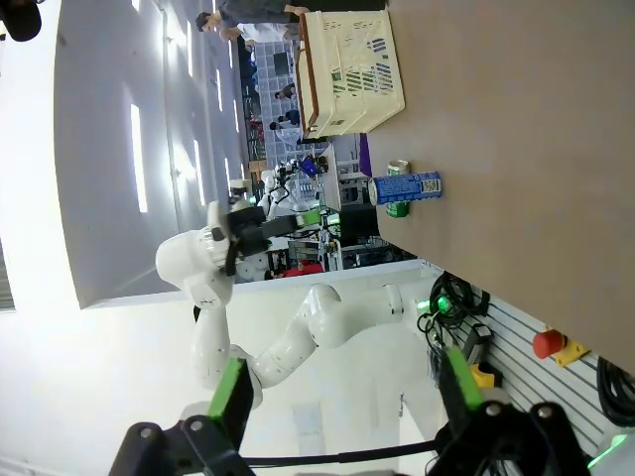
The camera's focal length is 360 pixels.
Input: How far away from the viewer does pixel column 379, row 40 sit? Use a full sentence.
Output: In this image, the depth of pixel column 379, row 40 is roughly 65.1 centimetres.
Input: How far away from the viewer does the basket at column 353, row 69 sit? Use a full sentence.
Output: In this image, the depth of the basket at column 353, row 69 is roughly 66.0 centimetres.
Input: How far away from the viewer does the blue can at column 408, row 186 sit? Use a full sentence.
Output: In this image, the depth of the blue can at column 408, row 186 is roughly 60.7 centimetres.
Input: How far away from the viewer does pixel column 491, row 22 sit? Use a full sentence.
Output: In this image, the depth of pixel column 491, row 22 is roughly 36.9 centimetres.
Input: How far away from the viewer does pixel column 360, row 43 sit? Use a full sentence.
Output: In this image, the depth of pixel column 360, row 43 is roughly 65.1 centimetres.
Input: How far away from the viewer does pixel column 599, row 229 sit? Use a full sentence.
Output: In this image, the depth of pixel column 599, row 229 is roughly 27.1 centimetres.
